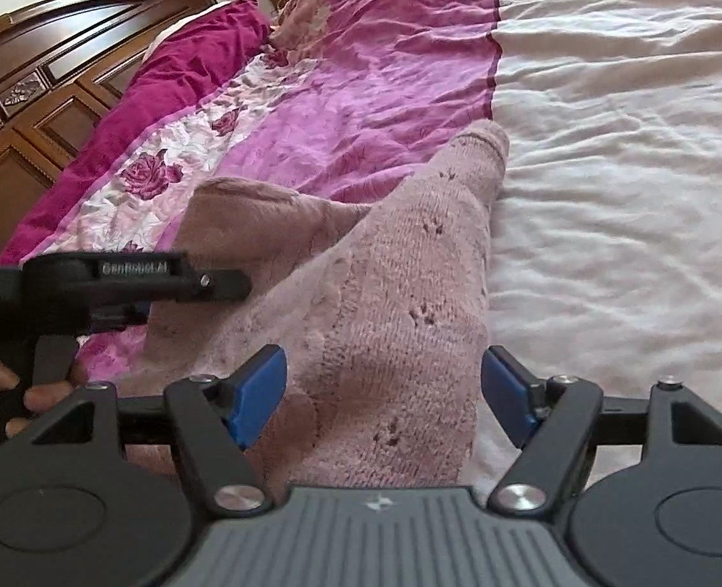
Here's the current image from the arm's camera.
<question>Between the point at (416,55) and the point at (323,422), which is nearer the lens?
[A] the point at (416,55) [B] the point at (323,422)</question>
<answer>B</answer>
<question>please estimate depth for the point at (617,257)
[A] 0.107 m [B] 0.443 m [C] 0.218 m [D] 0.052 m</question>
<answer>C</answer>
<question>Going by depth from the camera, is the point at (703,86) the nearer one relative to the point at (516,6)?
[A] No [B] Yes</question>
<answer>B</answer>
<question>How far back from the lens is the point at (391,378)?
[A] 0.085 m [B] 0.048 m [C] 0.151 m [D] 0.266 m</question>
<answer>C</answer>
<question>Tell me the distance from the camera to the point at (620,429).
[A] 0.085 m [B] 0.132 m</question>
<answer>A</answer>
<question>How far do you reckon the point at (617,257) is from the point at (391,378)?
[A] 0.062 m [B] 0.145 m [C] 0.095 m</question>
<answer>B</answer>
